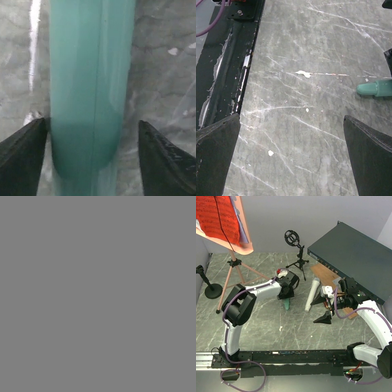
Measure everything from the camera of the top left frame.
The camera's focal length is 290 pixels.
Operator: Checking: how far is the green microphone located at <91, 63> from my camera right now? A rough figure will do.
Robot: 11 centimetres
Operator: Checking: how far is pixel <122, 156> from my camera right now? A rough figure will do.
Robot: 17 centimetres
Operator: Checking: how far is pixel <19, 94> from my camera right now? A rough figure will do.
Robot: 15 centimetres
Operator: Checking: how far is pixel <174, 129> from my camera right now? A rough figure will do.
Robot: 16 centimetres
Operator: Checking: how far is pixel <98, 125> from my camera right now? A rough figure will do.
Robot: 12 centimetres
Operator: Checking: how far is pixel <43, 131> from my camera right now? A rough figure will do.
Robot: 15 centimetres
